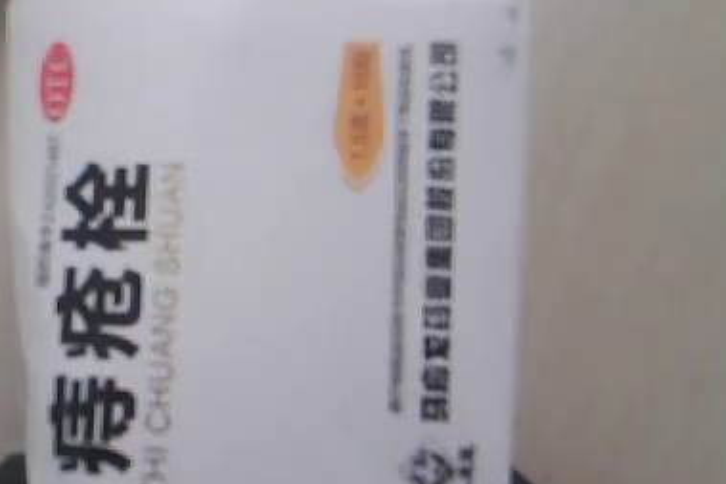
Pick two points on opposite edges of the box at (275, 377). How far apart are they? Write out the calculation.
Real size ≈ 4.5 cm
Opposite edges: (27, 377), (516, 377)
Size in the image = 516 − 27 = 489 px
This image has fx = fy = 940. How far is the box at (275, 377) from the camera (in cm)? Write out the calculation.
Distance = focal length × real size ÷ size in the image = 940 × 4.5 ÷ 489 = 8.7 cm
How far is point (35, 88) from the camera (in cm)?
9.0
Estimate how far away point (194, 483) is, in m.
0.087
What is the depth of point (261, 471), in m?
0.087
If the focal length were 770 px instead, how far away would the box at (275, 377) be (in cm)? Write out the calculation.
Distance = focal length × real size ÷ size in the image = 770 × 4.5 ÷ 489 = 7.1 cm
